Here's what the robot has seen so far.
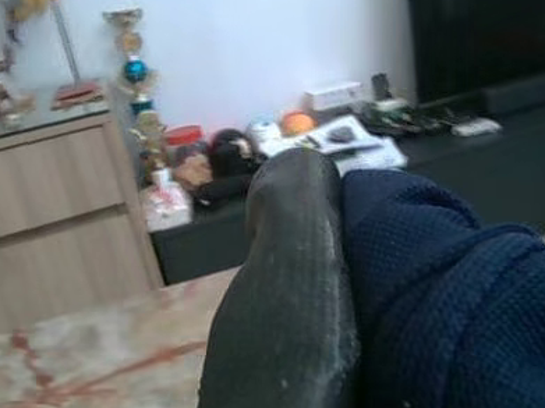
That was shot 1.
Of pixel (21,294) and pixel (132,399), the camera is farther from pixel (21,294).
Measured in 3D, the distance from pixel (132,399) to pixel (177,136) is 94 centimeters.
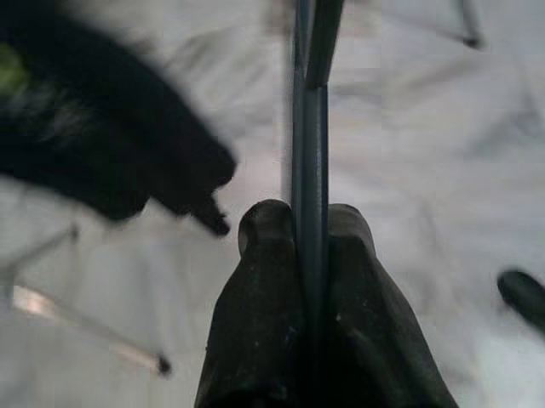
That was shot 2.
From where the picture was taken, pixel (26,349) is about 81 centimeters away.
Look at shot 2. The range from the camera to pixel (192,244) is 81 centimeters.
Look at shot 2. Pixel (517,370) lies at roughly 58 centimeters from the camera.
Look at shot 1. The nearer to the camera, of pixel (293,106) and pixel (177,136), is pixel (177,136).
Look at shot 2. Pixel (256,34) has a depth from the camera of 97 centimeters.
